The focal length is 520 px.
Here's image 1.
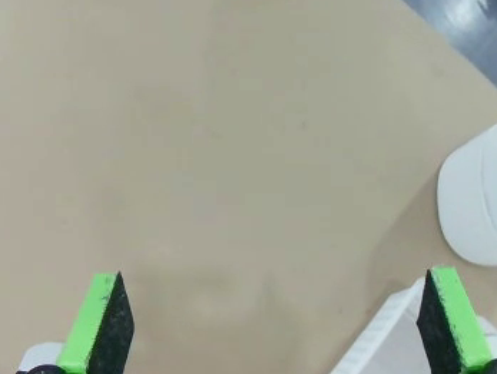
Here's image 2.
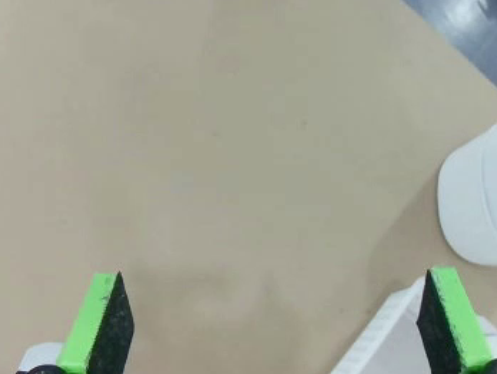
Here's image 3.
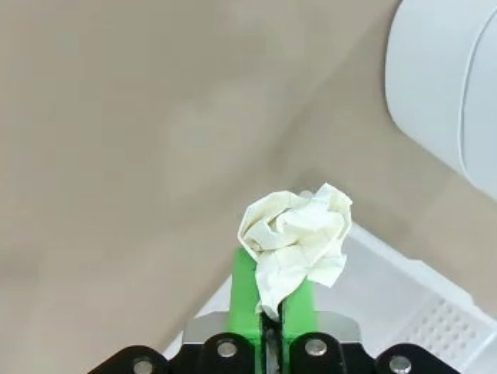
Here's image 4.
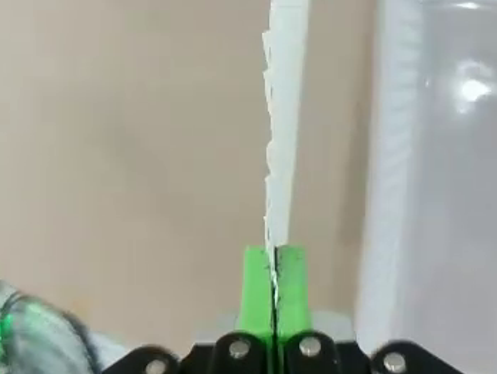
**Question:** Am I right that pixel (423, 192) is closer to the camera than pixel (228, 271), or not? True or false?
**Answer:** true

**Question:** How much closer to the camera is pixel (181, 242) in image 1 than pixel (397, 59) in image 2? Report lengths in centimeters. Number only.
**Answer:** 7

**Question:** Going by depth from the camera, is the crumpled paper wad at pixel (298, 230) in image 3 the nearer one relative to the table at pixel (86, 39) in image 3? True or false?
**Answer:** true

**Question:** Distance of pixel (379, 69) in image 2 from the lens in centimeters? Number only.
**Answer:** 54

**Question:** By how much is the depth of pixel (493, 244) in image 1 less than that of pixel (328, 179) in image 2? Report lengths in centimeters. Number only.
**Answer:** 7

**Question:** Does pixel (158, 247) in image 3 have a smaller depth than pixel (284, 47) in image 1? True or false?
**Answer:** true

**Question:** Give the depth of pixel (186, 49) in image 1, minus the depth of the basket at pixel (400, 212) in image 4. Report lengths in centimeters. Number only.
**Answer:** 19

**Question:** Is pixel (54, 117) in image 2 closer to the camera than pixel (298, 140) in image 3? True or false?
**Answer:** false

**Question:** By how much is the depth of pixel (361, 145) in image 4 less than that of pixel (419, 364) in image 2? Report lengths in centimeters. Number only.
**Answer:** 13

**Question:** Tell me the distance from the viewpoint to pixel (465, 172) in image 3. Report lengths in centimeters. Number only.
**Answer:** 29

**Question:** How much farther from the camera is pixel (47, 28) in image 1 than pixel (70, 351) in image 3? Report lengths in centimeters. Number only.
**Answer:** 12

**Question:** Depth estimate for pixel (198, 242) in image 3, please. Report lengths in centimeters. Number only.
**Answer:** 37

